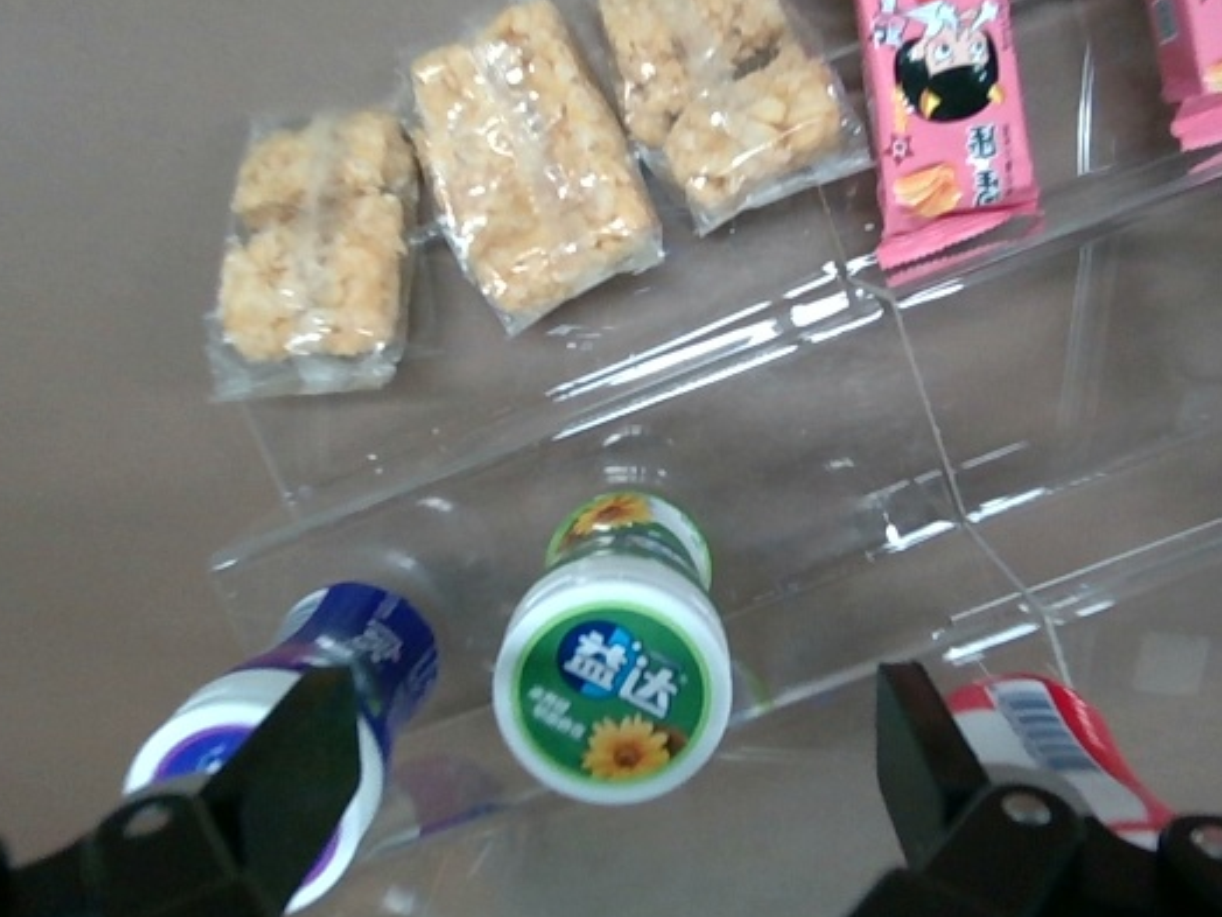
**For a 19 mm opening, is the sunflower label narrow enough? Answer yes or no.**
no

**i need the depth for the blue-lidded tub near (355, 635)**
Maybe 256 mm.

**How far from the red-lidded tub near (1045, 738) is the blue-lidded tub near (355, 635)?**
The distance is about 183 mm.

